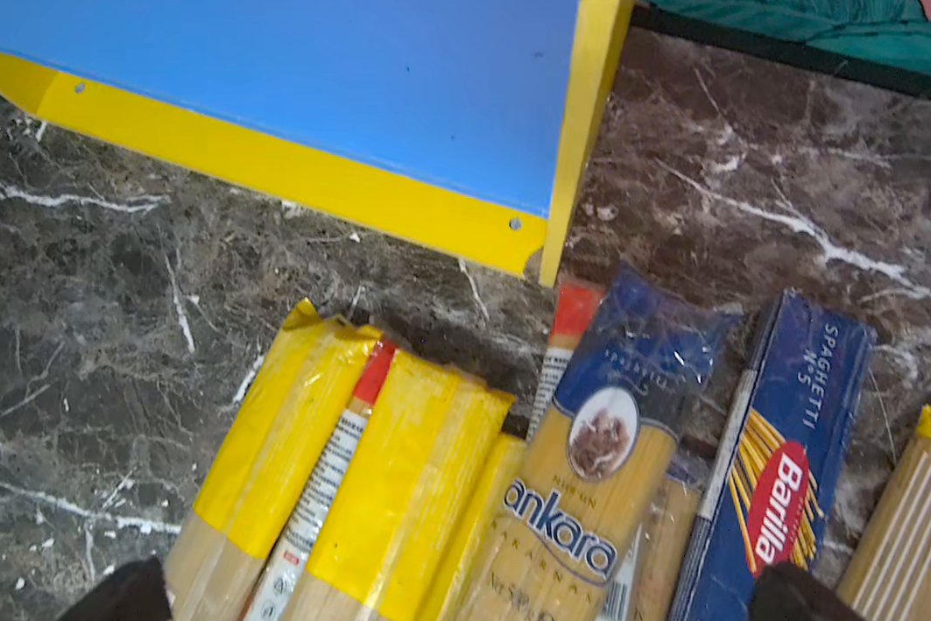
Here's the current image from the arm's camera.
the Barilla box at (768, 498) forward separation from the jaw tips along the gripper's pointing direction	8.0 in
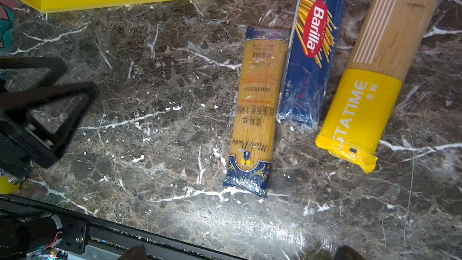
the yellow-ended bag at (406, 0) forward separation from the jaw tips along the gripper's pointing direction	10.6 in
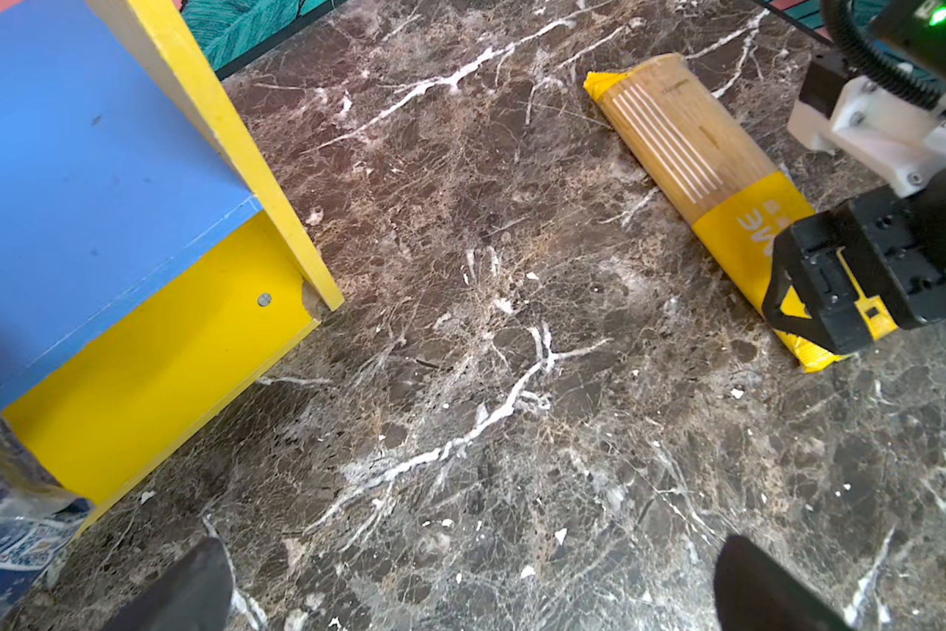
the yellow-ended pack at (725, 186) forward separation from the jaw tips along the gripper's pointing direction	11.5 in
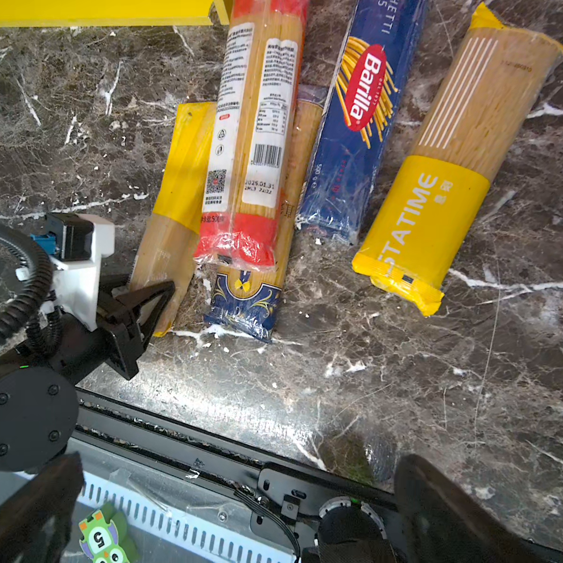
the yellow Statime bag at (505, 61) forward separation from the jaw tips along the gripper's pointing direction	11.5 in
